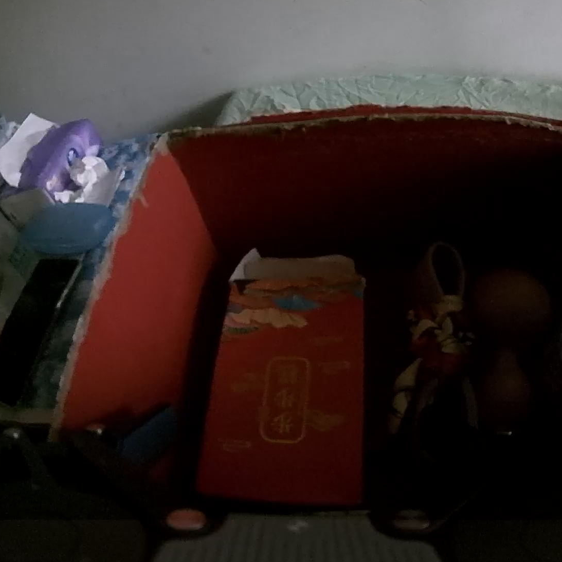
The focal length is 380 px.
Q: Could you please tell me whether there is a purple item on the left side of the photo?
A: Yes, there is.
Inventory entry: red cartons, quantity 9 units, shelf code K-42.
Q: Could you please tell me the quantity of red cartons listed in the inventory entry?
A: 9 units
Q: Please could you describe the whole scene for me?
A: A dimly lit, large open box with a red interior holds a smaller red carton with gold lettering, along with a patterned fabric item with a loop and a rounded object in the shadows. To the left are a purple item, crumpled white paper and a dark rectangular object on a blue patterned surface. A pale green crumpled covering and a plain wall are behind the box.
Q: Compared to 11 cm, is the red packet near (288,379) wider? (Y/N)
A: N
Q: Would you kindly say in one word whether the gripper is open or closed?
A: Open
